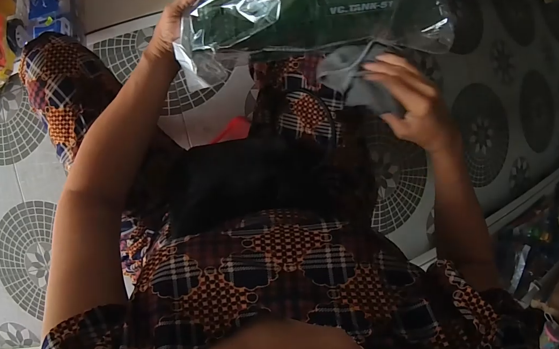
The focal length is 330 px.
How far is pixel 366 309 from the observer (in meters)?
0.22

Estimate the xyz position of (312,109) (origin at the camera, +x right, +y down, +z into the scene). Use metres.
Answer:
(0.044, -0.086, 0.431)

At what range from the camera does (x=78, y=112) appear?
33.9 centimetres

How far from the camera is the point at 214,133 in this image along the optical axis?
81.6cm

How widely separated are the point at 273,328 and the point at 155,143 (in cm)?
32.5

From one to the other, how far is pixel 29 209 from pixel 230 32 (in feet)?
2.43

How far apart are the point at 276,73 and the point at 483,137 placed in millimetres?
965

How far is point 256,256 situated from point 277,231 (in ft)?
0.10

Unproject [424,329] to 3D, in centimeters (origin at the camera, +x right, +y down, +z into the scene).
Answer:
(10.5, 11.2, 20.3)

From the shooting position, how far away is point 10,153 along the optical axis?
0.66 metres

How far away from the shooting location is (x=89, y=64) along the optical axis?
359 millimetres

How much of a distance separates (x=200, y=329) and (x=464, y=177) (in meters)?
0.34

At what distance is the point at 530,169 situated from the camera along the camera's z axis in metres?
1.16

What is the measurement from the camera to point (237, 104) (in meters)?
0.82

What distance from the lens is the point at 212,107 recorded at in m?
0.80

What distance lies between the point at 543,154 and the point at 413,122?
135.9cm

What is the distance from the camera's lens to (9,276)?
0.67 meters

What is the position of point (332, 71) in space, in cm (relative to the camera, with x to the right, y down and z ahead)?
(6.7, -12.6, 38.9)
